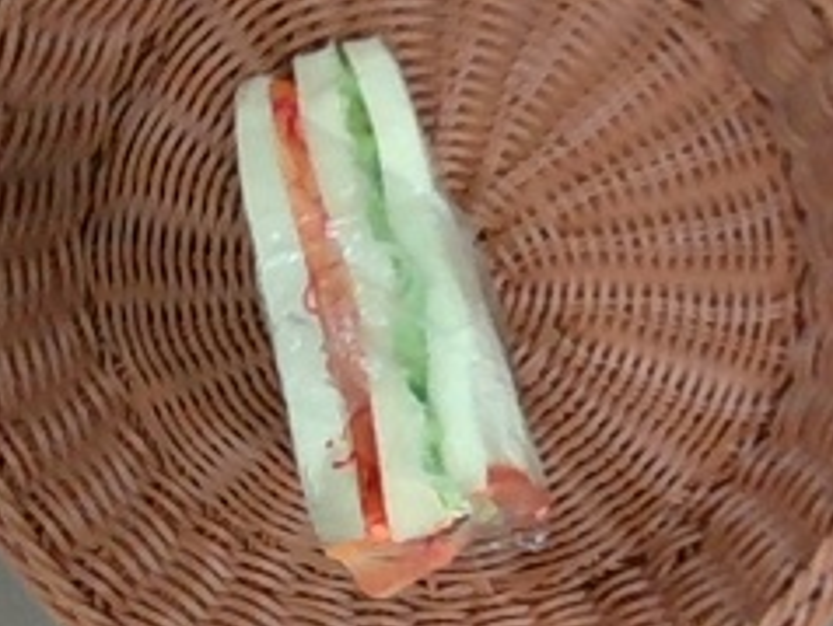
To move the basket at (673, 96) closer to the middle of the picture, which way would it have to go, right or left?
left
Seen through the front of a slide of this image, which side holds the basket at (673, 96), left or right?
right
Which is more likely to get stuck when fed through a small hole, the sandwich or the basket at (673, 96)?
the basket
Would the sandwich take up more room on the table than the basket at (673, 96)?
no
